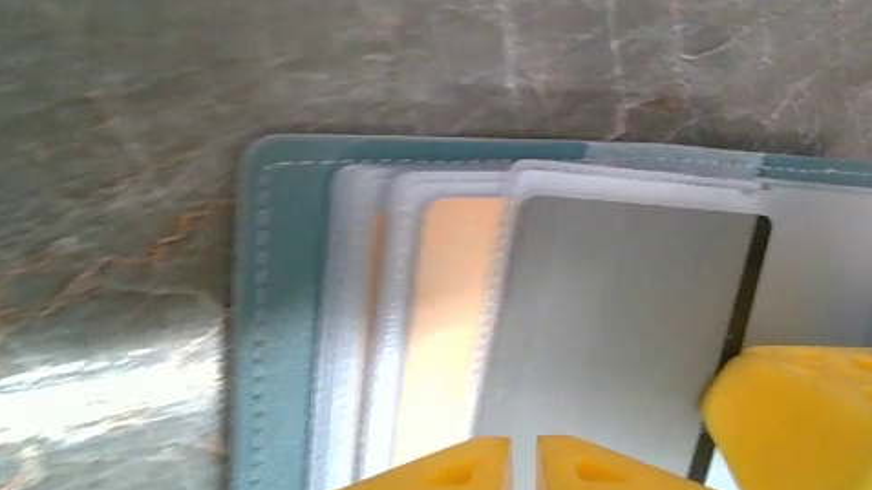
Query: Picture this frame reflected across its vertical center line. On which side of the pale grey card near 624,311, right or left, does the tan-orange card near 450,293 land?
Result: right
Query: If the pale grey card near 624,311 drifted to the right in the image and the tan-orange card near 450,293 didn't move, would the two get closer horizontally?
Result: no
